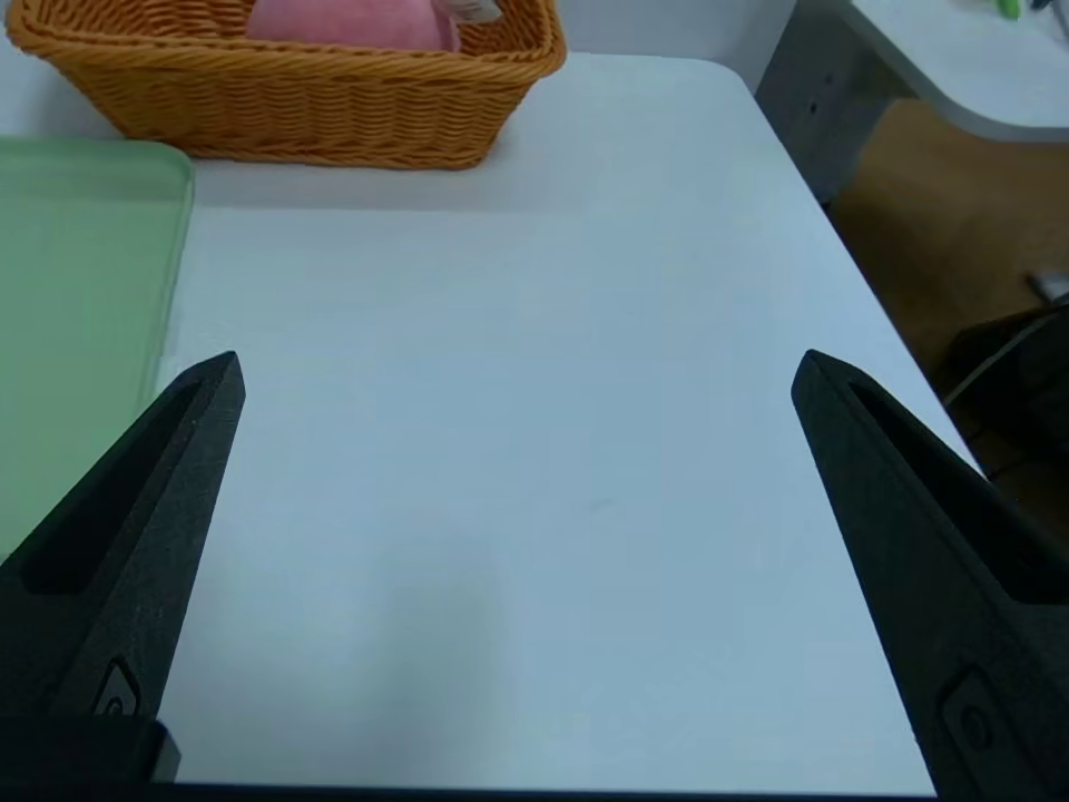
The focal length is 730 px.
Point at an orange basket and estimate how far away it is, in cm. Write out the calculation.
Location: (227, 96)
Endpoints: (74, 84), (532, 84)
Apparent size = 532 - 74 = 458 px
Actual size ~ 24.7 cm
Depth = focal length * actual size / apparent size = 730 * 24.7 / 458 = 39.4 cm
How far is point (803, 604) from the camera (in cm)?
30.3
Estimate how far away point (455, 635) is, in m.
0.28
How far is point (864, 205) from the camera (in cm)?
167.8
